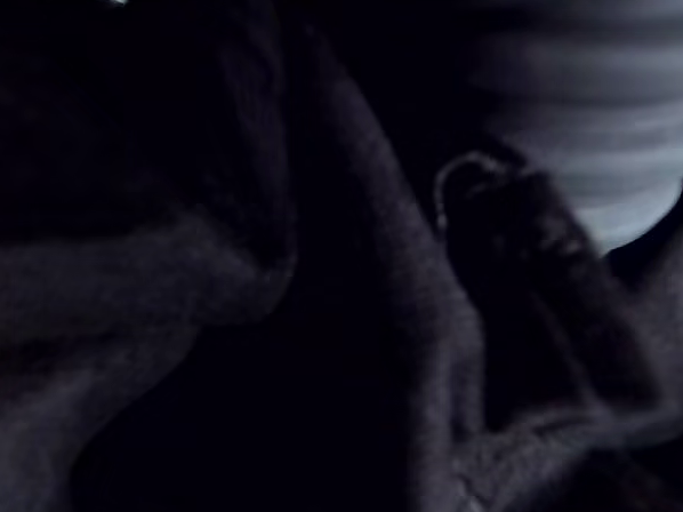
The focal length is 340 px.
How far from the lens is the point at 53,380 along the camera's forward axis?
4.4 centimetres

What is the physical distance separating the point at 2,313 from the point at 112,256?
0.013 meters

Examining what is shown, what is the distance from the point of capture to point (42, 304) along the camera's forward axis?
0.043m

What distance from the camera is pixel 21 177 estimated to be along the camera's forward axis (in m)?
0.051

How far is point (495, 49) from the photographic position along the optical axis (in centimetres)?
6.1

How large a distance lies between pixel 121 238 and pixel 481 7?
0.215ft

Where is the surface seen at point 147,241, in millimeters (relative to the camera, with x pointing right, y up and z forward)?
(-25, 2, 47)

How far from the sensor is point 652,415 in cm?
5.1

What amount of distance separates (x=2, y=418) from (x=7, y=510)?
1.0 centimetres

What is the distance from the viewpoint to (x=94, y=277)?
0.145 ft

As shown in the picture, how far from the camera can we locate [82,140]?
5.6cm

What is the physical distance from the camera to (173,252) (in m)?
0.048

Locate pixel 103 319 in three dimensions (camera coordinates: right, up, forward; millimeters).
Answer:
(-31, -8, 46)

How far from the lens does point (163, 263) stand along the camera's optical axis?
0.047 meters

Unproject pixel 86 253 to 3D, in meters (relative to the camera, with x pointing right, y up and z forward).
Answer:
(-0.032, 0.000, 0.044)
